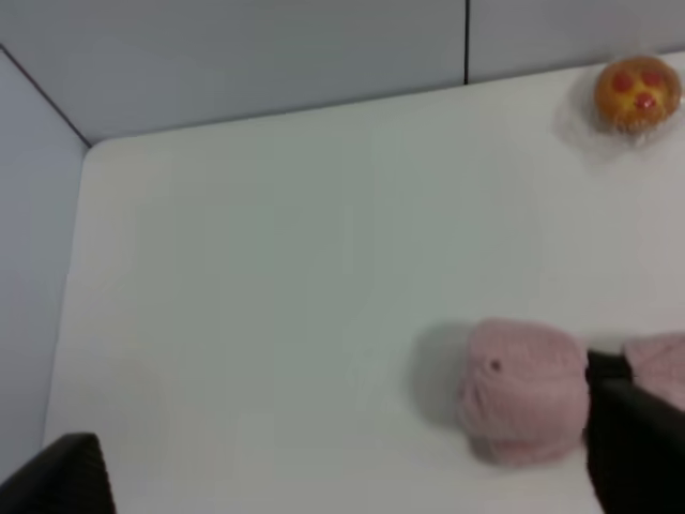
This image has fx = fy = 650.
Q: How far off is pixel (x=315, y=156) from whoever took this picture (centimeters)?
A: Depth: 63.7 cm.
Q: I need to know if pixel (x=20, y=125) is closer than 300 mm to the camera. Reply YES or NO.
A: NO
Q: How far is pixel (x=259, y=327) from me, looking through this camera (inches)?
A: Estimated at 22.3 in.
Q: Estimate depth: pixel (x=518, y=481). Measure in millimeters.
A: I'd estimate 482 mm.
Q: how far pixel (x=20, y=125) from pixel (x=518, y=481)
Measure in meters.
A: It's about 0.523 m.
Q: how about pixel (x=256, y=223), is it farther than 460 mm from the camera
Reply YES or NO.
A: YES
